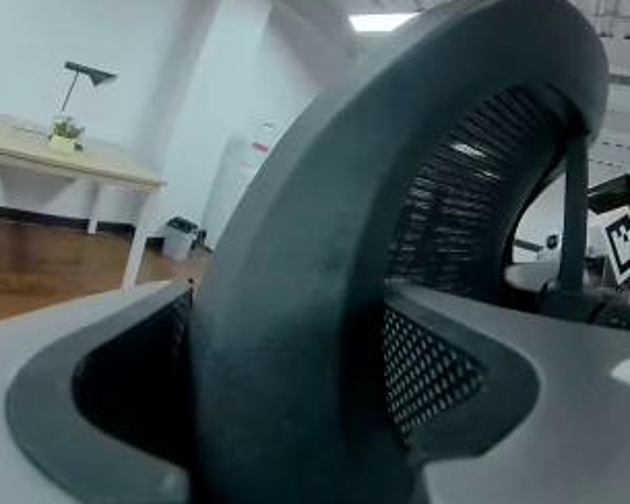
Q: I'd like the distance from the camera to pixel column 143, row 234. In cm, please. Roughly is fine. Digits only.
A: 156
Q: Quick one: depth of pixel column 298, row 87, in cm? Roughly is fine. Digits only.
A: 308
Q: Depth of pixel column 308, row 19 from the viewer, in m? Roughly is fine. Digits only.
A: 2.67
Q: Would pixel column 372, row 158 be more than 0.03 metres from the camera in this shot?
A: Yes
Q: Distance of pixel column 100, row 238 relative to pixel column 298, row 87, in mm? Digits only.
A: 2499
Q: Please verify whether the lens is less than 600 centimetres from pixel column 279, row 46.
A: Yes
